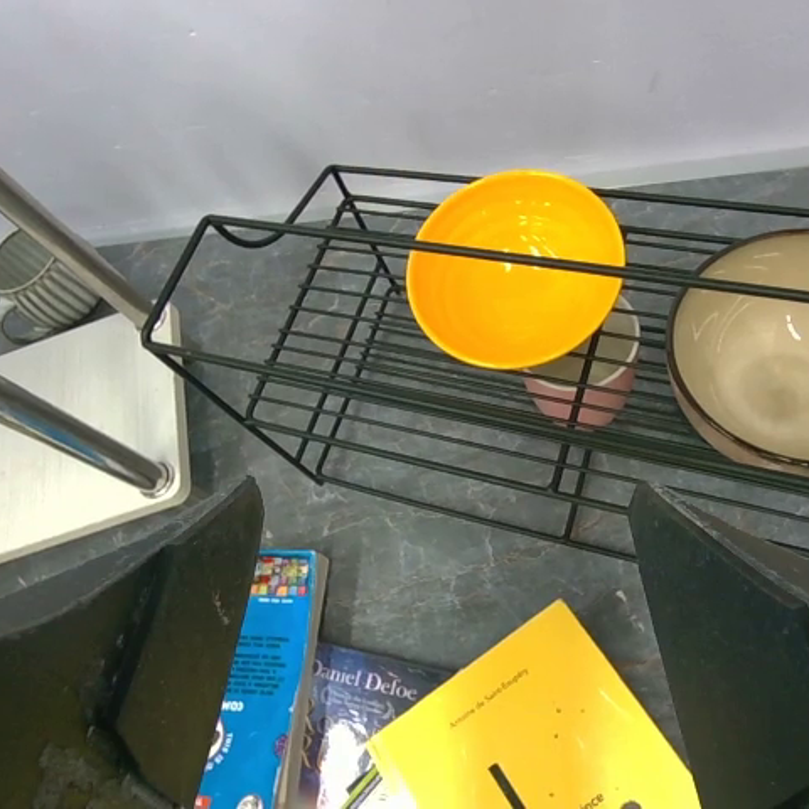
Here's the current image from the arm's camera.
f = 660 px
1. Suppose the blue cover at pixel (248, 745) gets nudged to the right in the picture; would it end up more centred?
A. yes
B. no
A. yes
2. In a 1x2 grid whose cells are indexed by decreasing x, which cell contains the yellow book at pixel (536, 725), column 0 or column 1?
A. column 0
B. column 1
A. column 0
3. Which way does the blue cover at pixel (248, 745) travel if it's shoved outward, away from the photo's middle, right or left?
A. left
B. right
A. left
